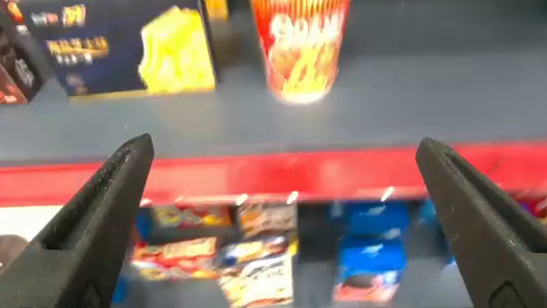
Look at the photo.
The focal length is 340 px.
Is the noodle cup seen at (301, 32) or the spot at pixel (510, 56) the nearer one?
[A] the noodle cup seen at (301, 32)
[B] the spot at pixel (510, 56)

A

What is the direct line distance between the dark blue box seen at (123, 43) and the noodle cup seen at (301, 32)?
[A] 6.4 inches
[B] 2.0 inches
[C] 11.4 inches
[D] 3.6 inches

A

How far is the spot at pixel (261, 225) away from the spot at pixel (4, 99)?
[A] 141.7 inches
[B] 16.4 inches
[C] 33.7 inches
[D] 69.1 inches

B

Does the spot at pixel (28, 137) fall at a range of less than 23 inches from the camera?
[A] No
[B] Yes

B

